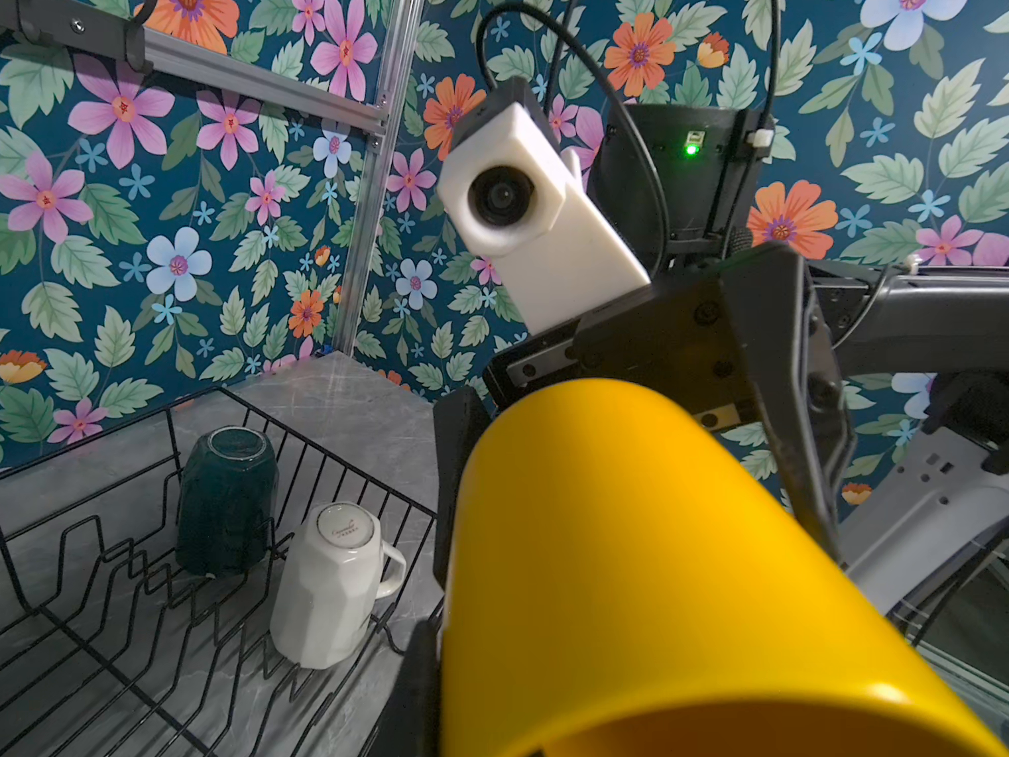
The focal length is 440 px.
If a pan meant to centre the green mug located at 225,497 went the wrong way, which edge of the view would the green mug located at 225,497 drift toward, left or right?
left

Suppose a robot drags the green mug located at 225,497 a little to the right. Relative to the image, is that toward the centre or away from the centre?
toward the centre

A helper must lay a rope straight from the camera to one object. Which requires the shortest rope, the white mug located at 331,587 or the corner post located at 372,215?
the white mug

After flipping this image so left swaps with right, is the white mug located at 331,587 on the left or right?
right

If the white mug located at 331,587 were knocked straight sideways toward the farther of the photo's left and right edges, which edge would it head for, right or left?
right

